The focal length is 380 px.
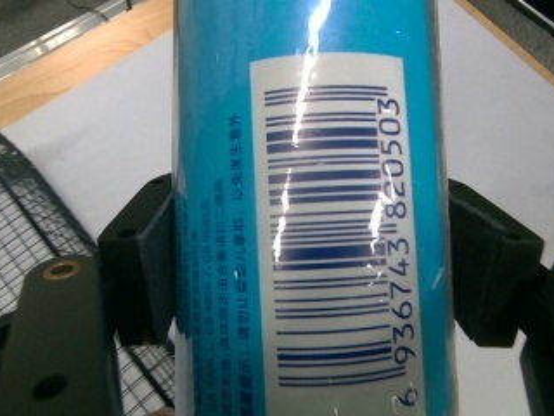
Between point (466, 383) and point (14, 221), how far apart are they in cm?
37.4

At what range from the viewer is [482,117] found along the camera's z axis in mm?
371

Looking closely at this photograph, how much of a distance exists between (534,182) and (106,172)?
38.9 centimetres

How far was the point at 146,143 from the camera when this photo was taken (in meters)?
0.33

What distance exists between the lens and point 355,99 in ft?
0.21

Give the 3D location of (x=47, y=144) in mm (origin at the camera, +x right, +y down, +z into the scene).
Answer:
(-193, -53, 314)

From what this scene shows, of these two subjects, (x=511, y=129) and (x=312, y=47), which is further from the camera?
(x=511, y=129)

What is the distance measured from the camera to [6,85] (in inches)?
13.26

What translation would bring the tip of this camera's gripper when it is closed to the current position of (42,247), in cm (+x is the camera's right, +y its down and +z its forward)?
(-18.9, 2.8, 17.3)

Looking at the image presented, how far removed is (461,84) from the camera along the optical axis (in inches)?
15.00

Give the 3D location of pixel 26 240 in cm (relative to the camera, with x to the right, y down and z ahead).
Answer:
(-19.2, 2.5, 28.7)

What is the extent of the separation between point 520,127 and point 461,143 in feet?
0.23

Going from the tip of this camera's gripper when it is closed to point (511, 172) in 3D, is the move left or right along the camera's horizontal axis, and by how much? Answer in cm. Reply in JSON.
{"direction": "right", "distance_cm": 21.2}

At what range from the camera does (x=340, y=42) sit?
66mm

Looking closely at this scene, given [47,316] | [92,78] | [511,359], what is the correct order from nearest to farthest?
[47,316], [511,359], [92,78]

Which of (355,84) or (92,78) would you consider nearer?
(355,84)

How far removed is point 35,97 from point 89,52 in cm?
6.6

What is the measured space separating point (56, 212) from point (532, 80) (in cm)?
47.5

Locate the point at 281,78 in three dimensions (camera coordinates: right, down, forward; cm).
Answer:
(0.1, -2.3, 6.6)

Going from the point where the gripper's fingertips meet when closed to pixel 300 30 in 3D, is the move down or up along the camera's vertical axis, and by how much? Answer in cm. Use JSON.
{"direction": "up", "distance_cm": 3.3}

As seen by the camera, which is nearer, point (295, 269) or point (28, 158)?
point (295, 269)

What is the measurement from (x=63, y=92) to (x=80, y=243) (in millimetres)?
144

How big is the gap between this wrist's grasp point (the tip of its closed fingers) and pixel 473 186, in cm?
28.9

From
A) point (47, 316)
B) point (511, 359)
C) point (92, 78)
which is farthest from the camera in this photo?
point (92, 78)

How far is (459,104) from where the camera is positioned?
37.2cm

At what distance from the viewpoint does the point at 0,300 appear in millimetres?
271

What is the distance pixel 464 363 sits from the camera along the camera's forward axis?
0.961ft
